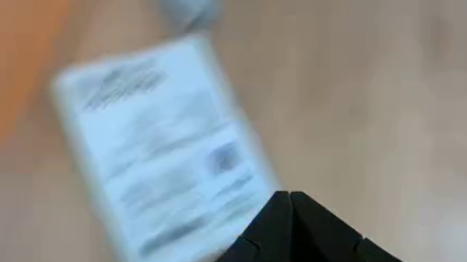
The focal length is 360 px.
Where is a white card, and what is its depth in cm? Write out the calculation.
Pixel: (183, 184)
Endpoints: (123, 57), (212, 253)
Apparent size = √((212 - 123)² + (253 - 57)²) = 215 px
True size ≈ 11.7 cm
Depth = focal length · true size / apparent size = 360 · 11.7 / 215 = 19.6 cm
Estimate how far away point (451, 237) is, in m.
0.232
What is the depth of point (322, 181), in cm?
22.1
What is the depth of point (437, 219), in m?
0.234
